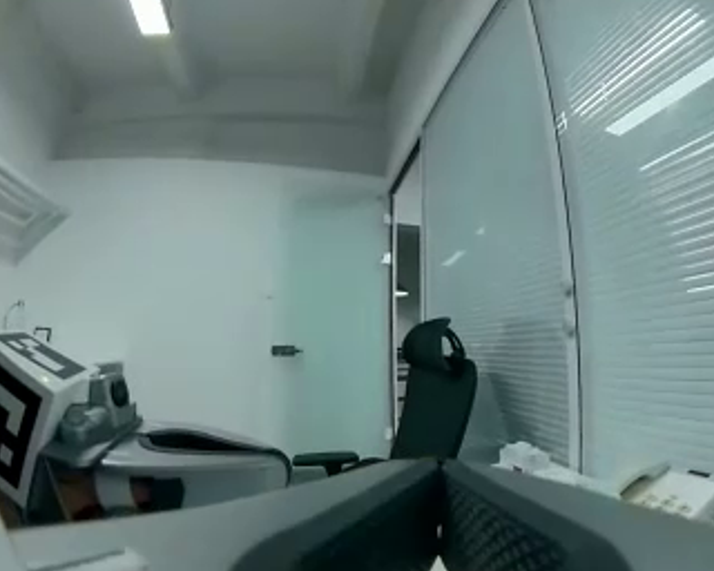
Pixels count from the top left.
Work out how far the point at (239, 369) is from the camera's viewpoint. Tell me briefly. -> The z-distance from the camera to the point at (239, 369) is 245.5 cm.
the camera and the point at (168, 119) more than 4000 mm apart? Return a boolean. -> false
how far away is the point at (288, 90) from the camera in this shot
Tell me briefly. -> The point at (288, 90) appears at a camera distance of 290.1 cm.
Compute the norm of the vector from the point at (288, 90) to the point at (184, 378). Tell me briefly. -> The real-world distance between the point at (288, 90) and the point at (184, 378) is approximately 252.6 cm.
